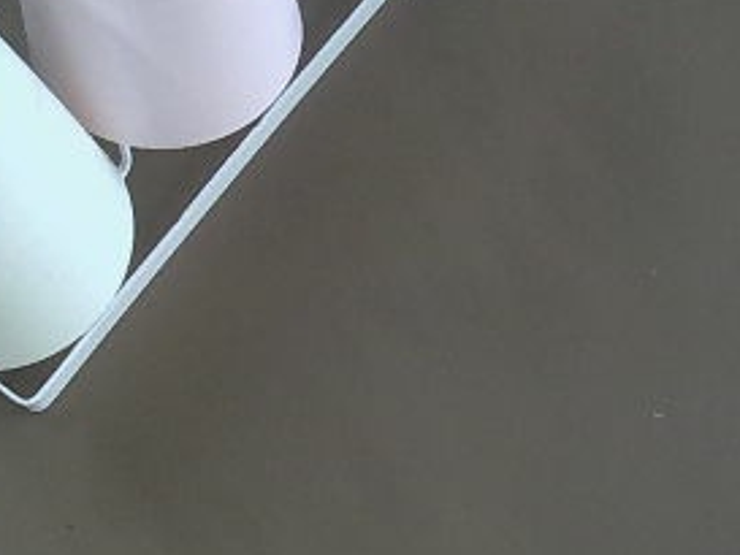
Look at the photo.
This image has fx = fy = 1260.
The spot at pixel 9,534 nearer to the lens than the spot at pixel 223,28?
no

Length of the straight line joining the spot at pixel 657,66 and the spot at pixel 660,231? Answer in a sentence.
The straight-line distance between the spot at pixel 657,66 and the spot at pixel 660,231 is 5.9 cm.

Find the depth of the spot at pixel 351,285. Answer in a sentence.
The z-distance from the camera to the spot at pixel 351,285 is 42.6 cm.

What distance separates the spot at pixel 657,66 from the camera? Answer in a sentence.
From the viewpoint of this photo, the spot at pixel 657,66 is 44.8 cm away.

